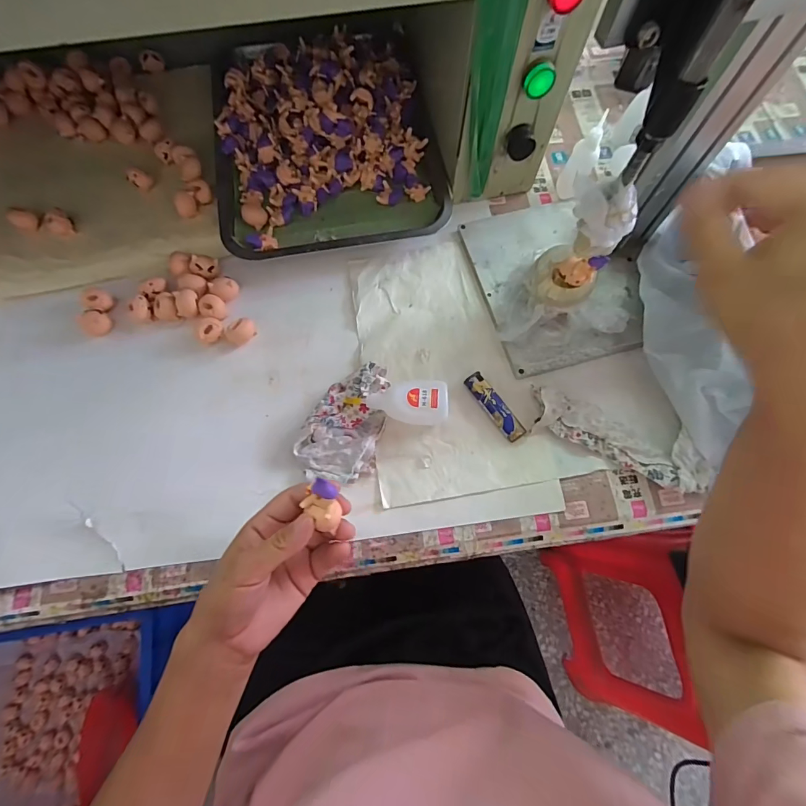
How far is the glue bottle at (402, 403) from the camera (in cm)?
41.9
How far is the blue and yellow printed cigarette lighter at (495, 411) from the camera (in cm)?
42.8
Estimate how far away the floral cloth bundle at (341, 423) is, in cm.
41.9
